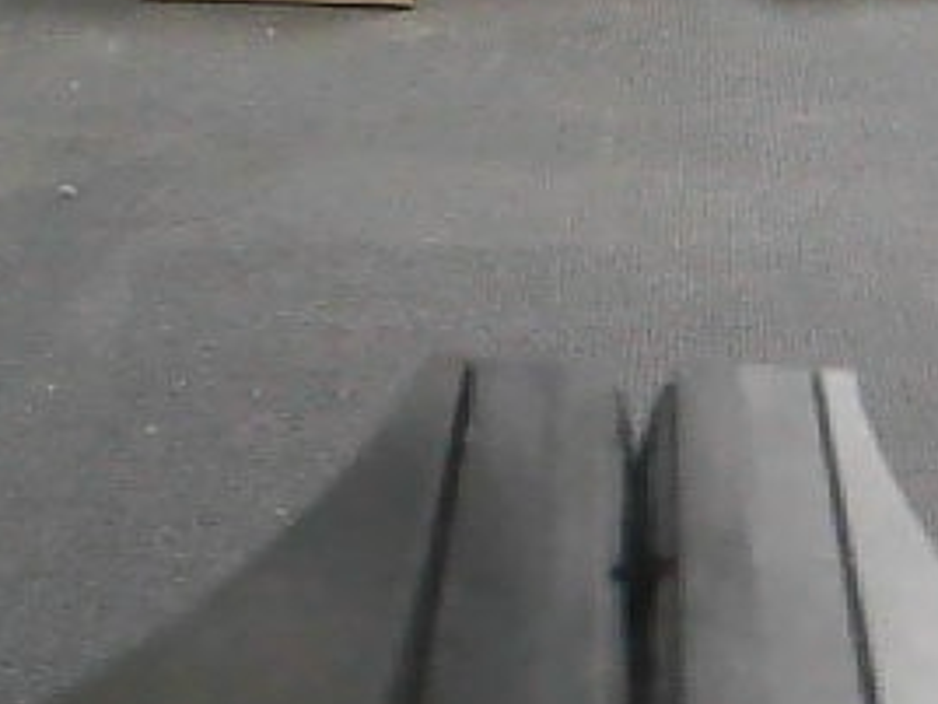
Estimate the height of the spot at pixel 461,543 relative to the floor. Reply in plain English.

It's 160 mm up.

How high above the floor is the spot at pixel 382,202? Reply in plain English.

It's 0 mm up.

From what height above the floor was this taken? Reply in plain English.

It's 216 mm up.

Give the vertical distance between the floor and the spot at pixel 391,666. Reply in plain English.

It's 162 mm up.

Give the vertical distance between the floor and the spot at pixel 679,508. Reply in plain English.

Its height is 161 mm.

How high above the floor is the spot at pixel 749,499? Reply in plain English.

It's 161 mm up.

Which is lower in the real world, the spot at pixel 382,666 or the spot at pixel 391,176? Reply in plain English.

It's the spot at pixel 391,176.

